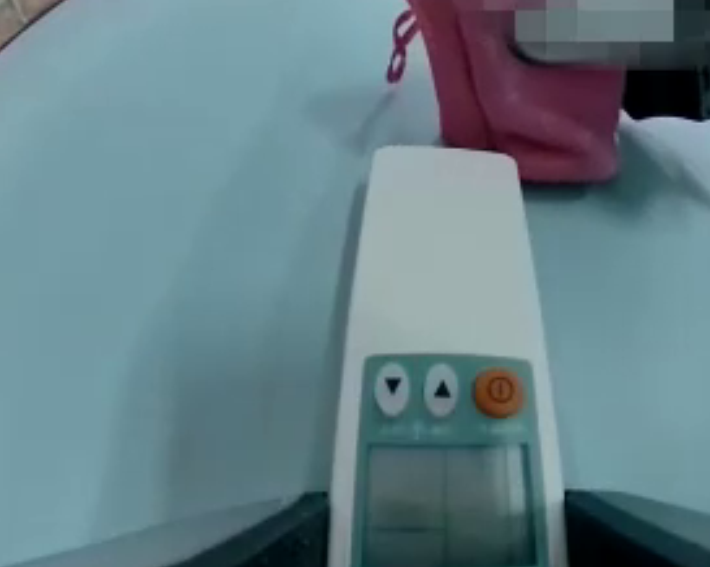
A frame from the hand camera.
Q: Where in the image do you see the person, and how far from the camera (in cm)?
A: I can't answer that: there isn't a person in the photo.
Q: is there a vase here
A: no
